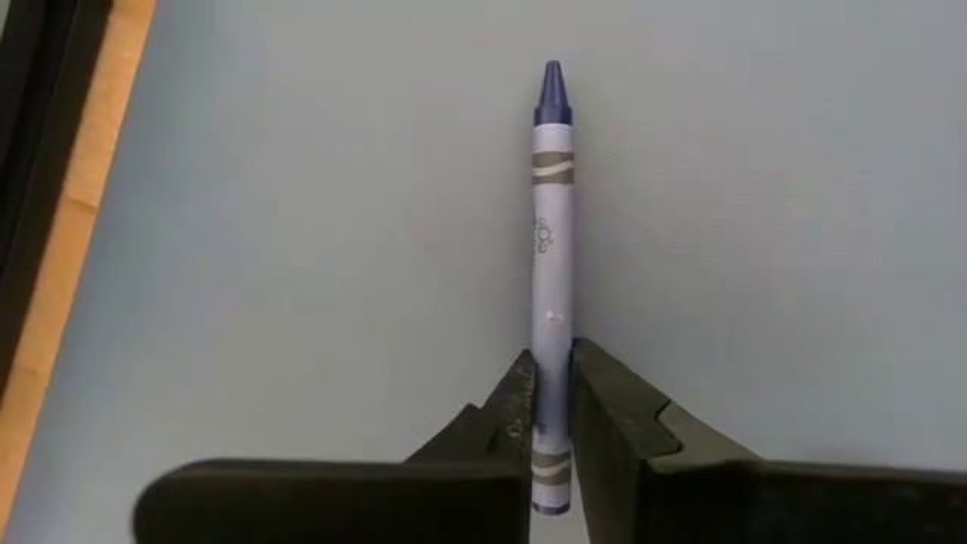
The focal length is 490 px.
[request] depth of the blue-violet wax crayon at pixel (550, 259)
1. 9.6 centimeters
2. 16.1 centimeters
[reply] 1. 9.6 centimeters
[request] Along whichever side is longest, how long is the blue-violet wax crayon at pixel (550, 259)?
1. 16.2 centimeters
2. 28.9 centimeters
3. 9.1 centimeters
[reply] 3. 9.1 centimeters
